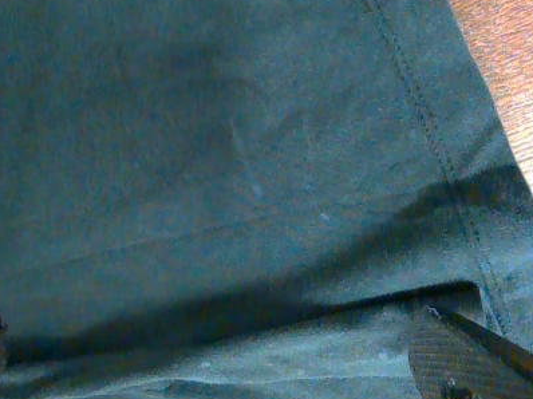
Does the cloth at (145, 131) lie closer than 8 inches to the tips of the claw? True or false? true
